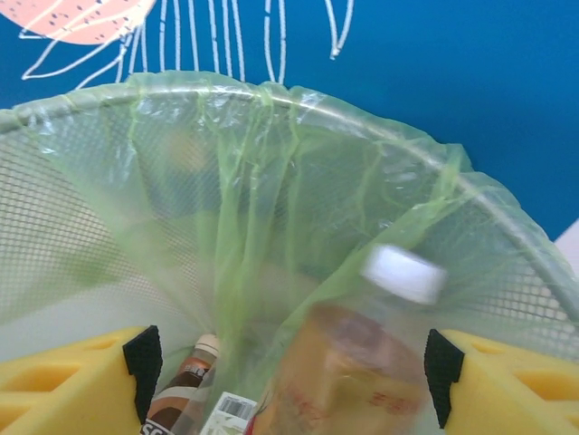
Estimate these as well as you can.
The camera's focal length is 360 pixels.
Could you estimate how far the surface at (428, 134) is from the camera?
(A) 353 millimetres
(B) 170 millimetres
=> B
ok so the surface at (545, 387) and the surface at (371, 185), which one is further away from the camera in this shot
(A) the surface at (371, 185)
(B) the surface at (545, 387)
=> A
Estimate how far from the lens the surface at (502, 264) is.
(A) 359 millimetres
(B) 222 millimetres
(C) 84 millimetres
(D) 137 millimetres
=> D
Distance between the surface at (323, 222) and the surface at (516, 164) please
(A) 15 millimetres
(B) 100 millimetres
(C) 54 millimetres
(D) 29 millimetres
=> B
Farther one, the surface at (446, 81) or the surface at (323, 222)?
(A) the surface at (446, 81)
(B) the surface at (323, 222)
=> B
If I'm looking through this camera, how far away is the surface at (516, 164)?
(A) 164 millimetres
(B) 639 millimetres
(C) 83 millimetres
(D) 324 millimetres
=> A
